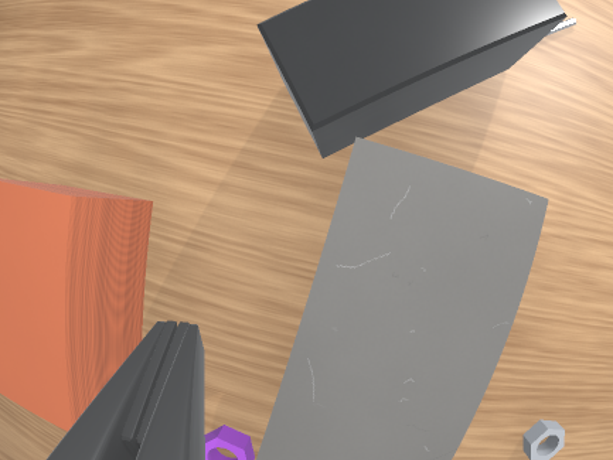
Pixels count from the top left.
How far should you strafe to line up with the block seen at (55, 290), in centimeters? 3.9 centimeters to the left
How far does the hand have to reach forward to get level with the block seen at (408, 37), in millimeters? 28 millimeters
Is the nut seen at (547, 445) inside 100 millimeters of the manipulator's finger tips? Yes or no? no
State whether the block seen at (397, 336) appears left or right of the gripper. right
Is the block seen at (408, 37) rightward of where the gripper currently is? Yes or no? yes
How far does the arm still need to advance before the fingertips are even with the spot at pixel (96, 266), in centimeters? 2.0 centimeters
